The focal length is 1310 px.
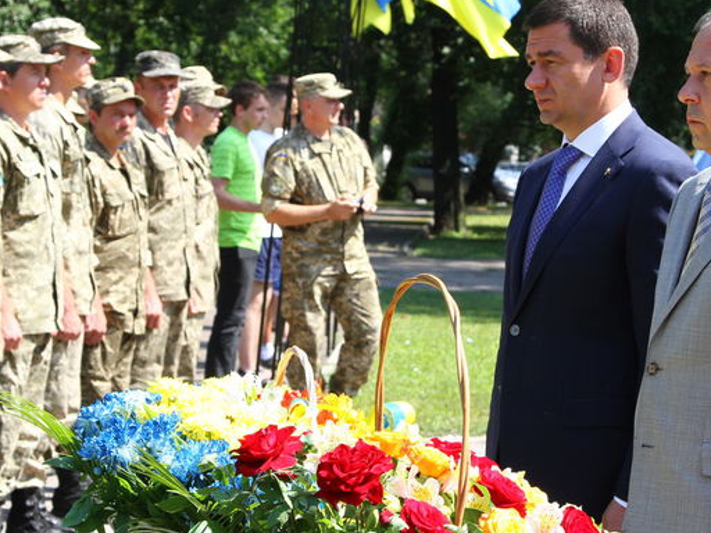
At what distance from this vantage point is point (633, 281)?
3323mm

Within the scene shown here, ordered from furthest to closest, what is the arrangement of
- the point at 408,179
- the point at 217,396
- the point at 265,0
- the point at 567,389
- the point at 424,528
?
the point at 408,179 > the point at 265,0 > the point at 567,389 > the point at 217,396 > the point at 424,528

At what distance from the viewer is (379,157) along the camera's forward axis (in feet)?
169

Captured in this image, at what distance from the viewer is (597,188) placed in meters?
3.42

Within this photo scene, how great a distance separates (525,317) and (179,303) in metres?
4.44

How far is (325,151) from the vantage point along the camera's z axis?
811cm

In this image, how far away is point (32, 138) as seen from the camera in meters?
5.83

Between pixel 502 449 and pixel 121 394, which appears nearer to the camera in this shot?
pixel 121 394

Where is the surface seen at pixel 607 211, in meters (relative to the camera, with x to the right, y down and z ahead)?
(0.65, -0.14, 3.39)

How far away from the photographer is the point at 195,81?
8646 millimetres

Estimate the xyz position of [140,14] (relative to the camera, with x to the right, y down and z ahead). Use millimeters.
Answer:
(-4256, -4998, 26067)

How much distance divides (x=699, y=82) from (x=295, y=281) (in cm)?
543

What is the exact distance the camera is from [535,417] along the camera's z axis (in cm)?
347

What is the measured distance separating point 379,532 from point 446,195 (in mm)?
25695

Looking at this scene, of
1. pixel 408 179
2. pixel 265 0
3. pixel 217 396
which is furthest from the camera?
pixel 408 179

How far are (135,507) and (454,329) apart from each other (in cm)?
69

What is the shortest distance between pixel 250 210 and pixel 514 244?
5707mm

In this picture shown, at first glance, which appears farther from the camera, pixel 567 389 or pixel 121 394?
pixel 567 389

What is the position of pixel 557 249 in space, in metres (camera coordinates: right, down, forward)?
(0.53, -0.05, 3.41)

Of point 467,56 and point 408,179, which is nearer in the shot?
point 467,56

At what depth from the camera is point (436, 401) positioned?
963cm

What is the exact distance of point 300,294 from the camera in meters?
8.11

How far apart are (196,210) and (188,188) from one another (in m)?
0.38
